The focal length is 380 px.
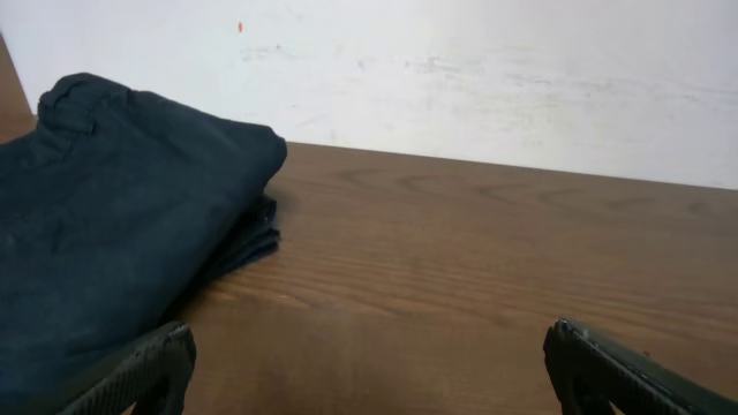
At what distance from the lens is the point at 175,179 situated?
0.977 feet

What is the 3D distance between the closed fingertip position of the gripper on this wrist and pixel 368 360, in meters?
0.205

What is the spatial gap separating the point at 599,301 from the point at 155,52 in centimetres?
66.8

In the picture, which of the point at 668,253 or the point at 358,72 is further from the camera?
the point at 358,72

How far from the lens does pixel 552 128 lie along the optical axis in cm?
59.3

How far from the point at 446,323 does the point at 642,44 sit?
0.505 m

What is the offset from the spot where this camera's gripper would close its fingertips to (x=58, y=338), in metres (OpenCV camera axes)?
(-0.172, 0.038, 0.108)

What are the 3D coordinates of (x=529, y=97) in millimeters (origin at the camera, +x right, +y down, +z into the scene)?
(238, -169, 568)

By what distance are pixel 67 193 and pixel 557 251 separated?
474mm

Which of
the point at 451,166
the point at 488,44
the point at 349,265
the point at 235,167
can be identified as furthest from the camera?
the point at 451,166

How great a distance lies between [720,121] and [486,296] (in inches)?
21.37

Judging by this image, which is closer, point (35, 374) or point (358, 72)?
point (35, 374)

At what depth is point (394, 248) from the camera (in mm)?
404

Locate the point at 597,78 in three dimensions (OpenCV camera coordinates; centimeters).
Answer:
(33.4, -19.3, 55.3)

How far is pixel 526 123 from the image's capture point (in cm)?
59.0

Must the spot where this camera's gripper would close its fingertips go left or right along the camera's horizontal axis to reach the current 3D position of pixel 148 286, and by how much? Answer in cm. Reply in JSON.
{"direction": "left", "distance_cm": 14.6}

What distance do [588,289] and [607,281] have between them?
0.104 ft

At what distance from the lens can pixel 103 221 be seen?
261mm

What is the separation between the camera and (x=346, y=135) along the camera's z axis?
0.607 meters

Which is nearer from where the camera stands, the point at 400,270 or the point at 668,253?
the point at 400,270

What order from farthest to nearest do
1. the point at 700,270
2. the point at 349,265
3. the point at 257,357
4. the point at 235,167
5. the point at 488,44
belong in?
the point at 488,44 > the point at 700,270 > the point at 349,265 > the point at 235,167 > the point at 257,357

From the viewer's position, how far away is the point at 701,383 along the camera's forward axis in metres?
0.295

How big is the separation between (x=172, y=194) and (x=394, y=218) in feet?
0.808

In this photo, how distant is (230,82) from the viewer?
0.573 m

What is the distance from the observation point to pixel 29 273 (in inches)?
8.65

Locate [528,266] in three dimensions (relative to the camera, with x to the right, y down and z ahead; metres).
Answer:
(0.166, 0.063, 0.401)

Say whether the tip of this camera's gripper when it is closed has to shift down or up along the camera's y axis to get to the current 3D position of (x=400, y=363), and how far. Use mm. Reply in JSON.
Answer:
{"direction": "down", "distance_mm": 84}
